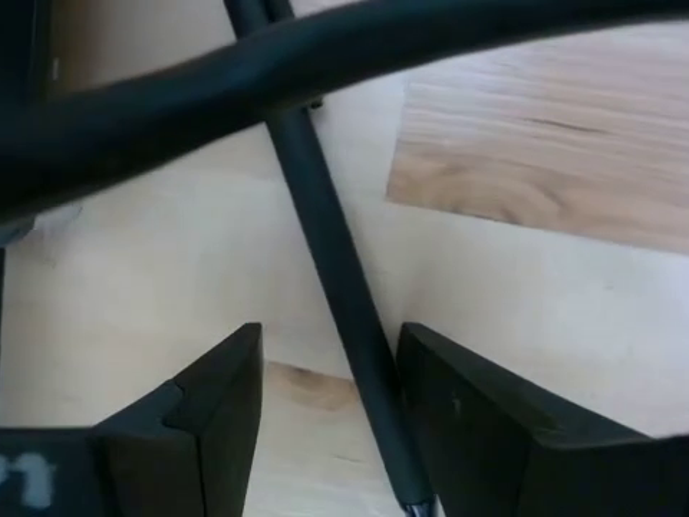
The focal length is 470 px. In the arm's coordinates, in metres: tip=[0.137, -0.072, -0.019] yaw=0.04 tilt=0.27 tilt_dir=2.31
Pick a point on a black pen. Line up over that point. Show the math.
Black pen: at (333, 287)
Spot straight below the gripper: (337, 344)
Gap right in the picture ≈ 0.000 m
Gap up in the picture ≈ 0.013 m
Picture right, in the arm's axes = (cos(yaw), sin(yaw)) = (cos(0.04), sin(0.04)) = (0.999, 0.040)
Picture up, in the arm's axes = (-sin(yaw), cos(yaw)) = (-0.040, 0.999)
Move = gap right × picture right + gap up × picture up = 0.000 × (0.999, 0.040) + 0.013 × (-0.040, 0.999) = (-0.001, 0.013) m
New position = tip + move = (0.137, -0.072) + (-0.001, 0.013) = (0.136, -0.059) m
Distance to move = √((-0.001)² + 0.013²) = 0.013 m
Lined up before the move (within 0.02 m)? 0.013 < 0.02, so yes
